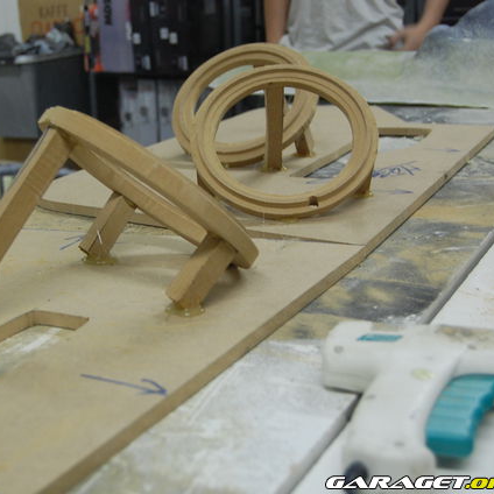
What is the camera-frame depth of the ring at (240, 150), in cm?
113.2
